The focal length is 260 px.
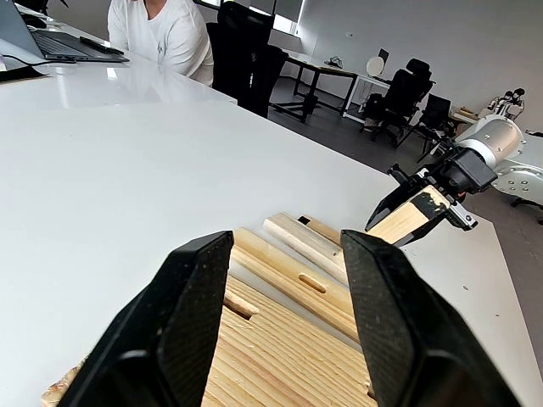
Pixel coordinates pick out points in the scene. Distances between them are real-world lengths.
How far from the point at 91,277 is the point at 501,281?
539mm

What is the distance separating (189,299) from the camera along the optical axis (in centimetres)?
6.2

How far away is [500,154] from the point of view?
0.271 meters

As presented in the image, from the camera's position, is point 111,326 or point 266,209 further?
point 266,209

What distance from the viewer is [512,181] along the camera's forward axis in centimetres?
28.7

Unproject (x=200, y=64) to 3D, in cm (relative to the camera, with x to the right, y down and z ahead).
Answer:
(-29.9, -59.4, 97.8)

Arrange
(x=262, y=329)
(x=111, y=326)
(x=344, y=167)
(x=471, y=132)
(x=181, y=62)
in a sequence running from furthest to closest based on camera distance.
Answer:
(x=181, y=62), (x=344, y=167), (x=471, y=132), (x=262, y=329), (x=111, y=326)

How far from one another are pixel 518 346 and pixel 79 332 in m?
0.448

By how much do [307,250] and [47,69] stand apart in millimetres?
767

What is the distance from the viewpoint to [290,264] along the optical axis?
0.899 ft

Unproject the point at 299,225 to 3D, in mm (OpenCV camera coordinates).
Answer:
(26, 7, 339)

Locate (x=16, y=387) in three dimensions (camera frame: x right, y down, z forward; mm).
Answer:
(-163, 103, 154)

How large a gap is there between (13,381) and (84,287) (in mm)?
75

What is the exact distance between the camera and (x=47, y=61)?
62.0 centimetres

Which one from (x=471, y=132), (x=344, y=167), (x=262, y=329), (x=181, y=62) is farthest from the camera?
(x=181, y=62)

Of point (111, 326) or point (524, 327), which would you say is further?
point (524, 327)

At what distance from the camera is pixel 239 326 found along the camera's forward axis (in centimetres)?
19.7

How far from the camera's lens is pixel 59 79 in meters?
0.573

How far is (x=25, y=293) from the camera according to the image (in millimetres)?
200

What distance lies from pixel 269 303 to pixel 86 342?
0.137 metres

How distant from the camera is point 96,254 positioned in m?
0.245

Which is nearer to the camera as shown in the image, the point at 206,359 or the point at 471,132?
the point at 206,359

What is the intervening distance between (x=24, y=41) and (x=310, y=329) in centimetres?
90.7
